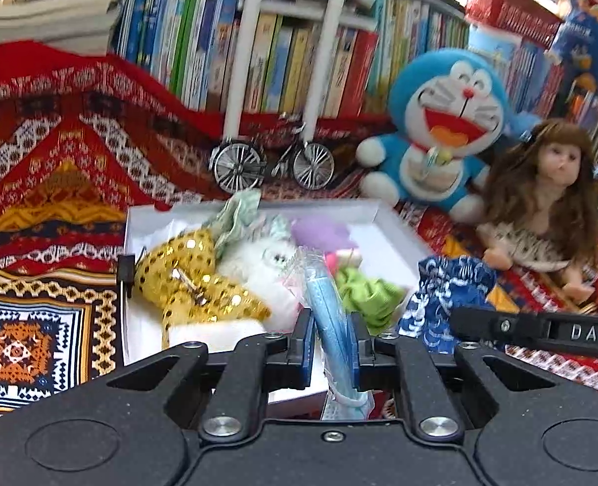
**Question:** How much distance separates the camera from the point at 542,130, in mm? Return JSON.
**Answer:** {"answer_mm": 429}

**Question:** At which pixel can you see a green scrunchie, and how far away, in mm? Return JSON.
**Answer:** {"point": [370, 297], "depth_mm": 277}

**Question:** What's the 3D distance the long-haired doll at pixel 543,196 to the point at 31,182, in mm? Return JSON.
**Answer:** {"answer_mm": 674}

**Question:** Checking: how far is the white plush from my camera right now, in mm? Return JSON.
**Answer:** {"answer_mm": 301}

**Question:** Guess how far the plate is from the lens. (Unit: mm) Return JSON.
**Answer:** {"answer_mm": null}

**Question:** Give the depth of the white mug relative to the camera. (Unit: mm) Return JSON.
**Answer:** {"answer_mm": null}

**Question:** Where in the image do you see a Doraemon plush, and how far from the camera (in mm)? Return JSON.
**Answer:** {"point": [444, 125], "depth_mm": 441}

